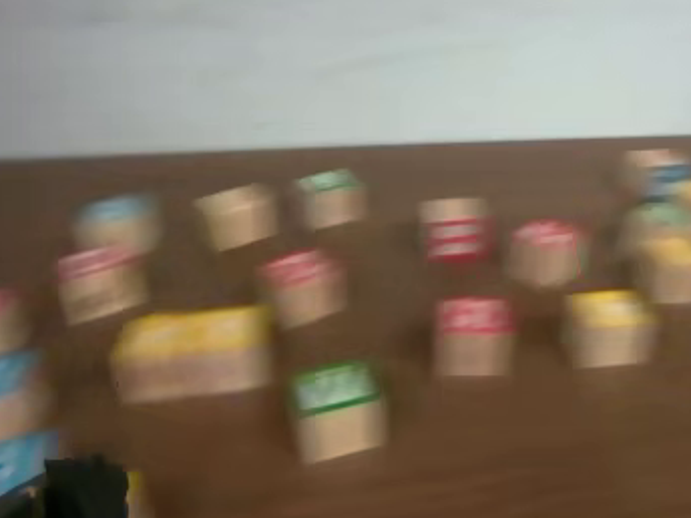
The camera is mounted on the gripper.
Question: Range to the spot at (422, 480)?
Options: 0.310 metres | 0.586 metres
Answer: 0.310 metres

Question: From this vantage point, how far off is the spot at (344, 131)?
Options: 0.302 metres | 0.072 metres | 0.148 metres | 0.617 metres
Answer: 0.617 metres

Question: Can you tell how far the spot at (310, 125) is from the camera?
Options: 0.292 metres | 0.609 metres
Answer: 0.609 metres

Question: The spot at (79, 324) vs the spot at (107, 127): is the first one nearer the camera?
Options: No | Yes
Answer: Yes

